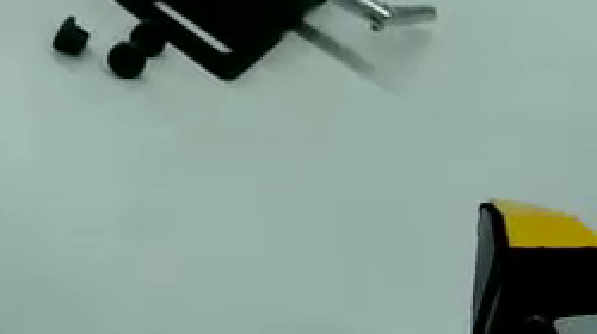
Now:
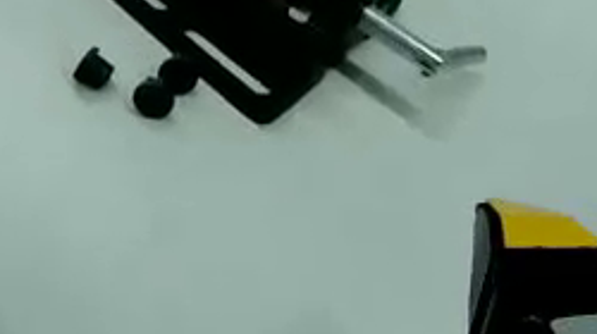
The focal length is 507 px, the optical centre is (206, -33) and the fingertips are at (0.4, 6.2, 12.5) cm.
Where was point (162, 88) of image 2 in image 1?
[134, 49]
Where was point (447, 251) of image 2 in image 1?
[410, 194]
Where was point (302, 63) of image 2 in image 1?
[262, 26]
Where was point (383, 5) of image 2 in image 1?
out of view
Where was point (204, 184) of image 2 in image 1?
[176, 136]
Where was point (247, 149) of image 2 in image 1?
[214, 103]
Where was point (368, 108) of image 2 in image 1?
[325, 64]
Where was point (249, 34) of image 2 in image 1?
[212, 2]
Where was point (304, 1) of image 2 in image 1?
out of view
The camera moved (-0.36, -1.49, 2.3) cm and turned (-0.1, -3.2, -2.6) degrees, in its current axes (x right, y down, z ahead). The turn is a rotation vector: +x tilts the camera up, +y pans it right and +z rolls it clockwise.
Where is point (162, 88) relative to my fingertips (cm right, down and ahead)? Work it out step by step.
In image 1: (134, 49)
Lens distortion: small
Without the rotation = (134, 49) rotated by (0.1, 3.2, 2.6) degrees = (159, 45)
Disparity in y = 45 - 88 = -43 px
Pixels from centre = 45 - (-33) = 78 px
Depth = (focal length * move down - pixels from centre * move ahead) / disparity = (507 * (-1.49) - 78 * 2.3) / (-43) = (-755.43 - 179.4) / (-43) = -934.83 / (-43) = 21.7 cm
Right of the camera = (x - centre x) * depth / focal length = (162 - 206) * 21.7 / 507 = -1.9 cm
Down from the camera = (y - centre y) * depth / focal length = (88 - (-33)) * 21.7 / 507 = 5.2 cm
From the fingertips = (right, down, depth) - fingertips = (-1.9, 5.2, 21.7) - (0.4, 6.2, 12.5) = (-2.3, -1.0, 9.2) cm
Would closing now pinch that exact spot? no
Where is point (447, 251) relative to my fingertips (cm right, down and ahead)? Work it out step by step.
In image 1: (410, 194)
Lens distortion: too large to triangulate
Depth by eye: about 17.6 cm
Right of the camera: about 10.4 cm
Down from the camera: about 12.3 cm
From the fingertips = (right, down, depth) - fingertips = (10.4, 12.3, 17.6) - (0.4, 6.2, 12.5) = (10.0, 6.1, 5.1) cm
Would closing now pinch that exact spot? no
